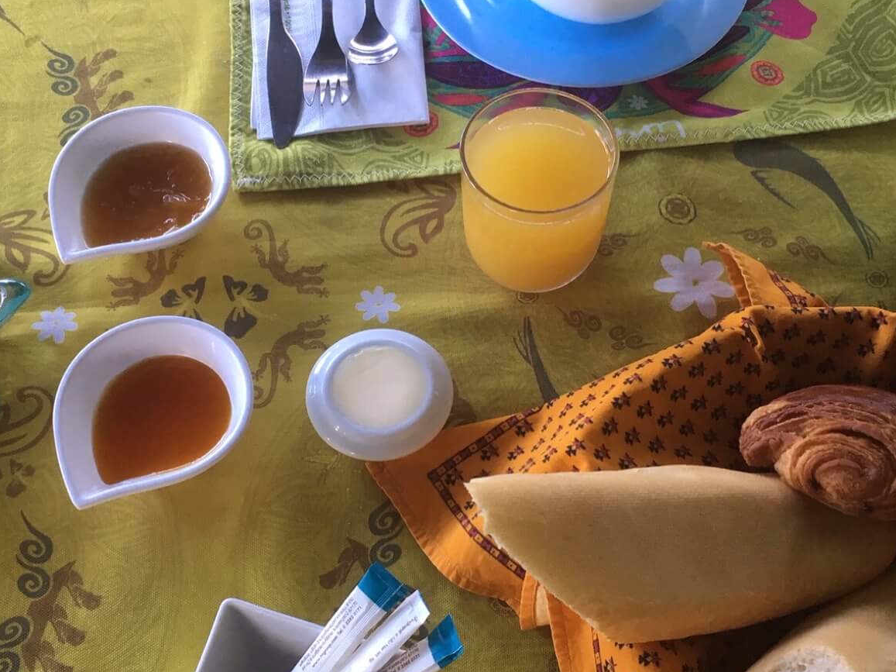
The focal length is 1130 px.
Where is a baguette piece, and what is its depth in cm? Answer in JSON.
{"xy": [678, 546], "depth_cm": 45.0}
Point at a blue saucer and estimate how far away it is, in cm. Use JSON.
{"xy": [552, 38], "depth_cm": 67.2}
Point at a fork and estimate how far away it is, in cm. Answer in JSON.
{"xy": [329, 49], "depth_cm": 68.2}
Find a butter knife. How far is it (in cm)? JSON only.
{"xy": [279, 39], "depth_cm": 69.0}
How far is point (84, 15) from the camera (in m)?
0.712
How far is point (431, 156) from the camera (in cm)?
66.2
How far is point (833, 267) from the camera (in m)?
0.627
